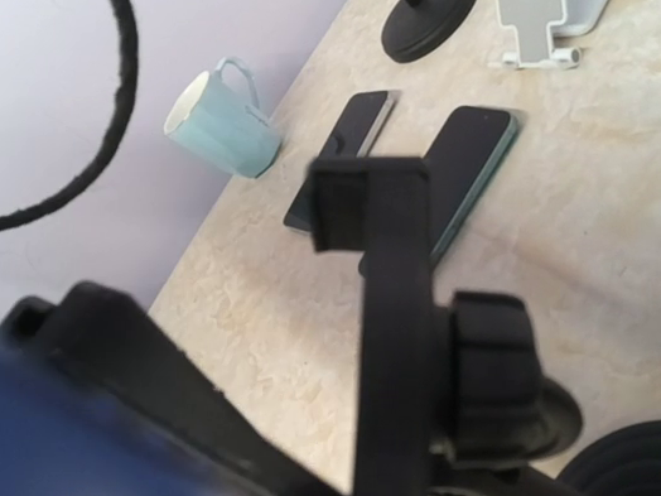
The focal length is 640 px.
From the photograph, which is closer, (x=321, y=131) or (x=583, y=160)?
(x=583, y=160)

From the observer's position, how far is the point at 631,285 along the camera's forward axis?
297 millimetres

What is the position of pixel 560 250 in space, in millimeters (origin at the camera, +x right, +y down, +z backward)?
(127, 1, -342)

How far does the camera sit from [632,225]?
314mm

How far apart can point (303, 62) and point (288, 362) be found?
489mm

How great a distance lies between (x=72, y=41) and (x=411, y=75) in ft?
1.34

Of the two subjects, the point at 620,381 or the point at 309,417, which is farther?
the point at 309,417

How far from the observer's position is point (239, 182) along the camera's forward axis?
29.74 inches

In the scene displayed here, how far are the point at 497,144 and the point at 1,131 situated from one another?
0.57 metres

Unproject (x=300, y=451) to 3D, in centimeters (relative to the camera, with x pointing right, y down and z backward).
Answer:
(-2.0, 13.8, -42.6)

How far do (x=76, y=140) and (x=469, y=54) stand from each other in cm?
47.7

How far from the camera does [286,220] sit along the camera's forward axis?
1.945ft

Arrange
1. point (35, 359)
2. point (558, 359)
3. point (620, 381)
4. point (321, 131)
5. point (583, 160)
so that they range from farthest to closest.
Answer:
point (321, 131) > point (583, 160) > point (558, 359) > point (620, 381) > point (35, 359)

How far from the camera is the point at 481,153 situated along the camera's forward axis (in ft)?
1.38

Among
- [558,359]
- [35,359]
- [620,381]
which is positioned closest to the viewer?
[35,359]

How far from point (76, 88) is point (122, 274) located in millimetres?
239

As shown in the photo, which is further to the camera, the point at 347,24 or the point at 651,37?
the point at 347,24

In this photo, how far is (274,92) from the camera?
834 millimetres

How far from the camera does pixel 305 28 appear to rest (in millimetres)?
832

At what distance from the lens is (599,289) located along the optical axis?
31.0 cm

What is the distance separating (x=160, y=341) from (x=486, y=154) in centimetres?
31.9

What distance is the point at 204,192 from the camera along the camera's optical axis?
2.711 feet

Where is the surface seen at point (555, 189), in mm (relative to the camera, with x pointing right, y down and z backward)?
(133, -34, -367)
